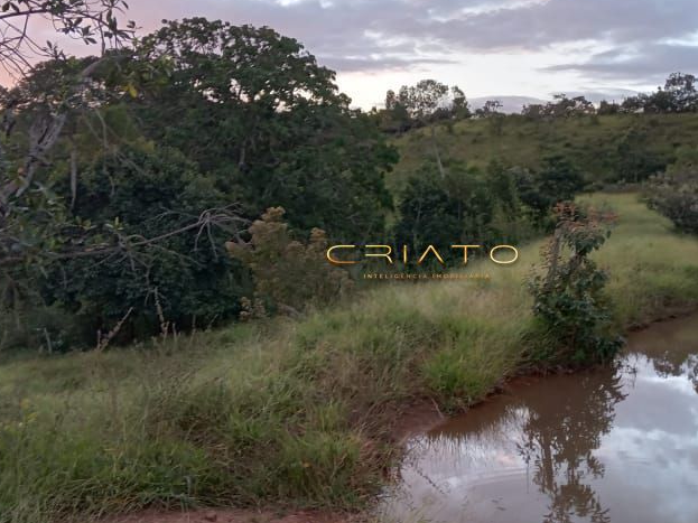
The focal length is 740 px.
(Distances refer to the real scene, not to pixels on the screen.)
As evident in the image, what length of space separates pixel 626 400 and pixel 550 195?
13.1 metres

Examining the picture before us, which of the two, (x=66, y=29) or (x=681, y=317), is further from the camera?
(x=681, y=317)

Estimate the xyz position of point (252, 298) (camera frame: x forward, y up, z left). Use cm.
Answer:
(1421, -70, 180)

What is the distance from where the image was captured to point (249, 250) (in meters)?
10.3

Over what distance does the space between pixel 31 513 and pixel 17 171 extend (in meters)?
1.56

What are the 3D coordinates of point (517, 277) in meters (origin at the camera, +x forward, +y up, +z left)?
(10.79, -0.23, -2.51)

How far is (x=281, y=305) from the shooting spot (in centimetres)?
957

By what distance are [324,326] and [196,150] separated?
9055 millimetres

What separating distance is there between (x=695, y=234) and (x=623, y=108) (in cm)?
3063

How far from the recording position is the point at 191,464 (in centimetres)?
472

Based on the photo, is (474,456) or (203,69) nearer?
(474,456)

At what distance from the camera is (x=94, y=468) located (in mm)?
4268

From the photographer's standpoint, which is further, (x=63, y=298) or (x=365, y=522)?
(x=63, y=298)

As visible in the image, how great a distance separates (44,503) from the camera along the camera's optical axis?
12.7ft

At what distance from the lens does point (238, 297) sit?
14.6m

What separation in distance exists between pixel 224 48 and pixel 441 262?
261 inches

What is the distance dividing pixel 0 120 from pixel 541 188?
18360 mm

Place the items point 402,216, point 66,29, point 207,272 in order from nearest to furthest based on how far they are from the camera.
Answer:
point 66,29, point 207,272, point 402,216

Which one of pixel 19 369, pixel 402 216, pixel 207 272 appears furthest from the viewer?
pixel 402 216

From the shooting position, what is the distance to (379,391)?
6.74 m

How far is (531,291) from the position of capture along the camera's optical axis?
9.09 metres

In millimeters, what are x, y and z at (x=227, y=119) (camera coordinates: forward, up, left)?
(15470, 2929, 2459)

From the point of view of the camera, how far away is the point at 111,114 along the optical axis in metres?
4.88
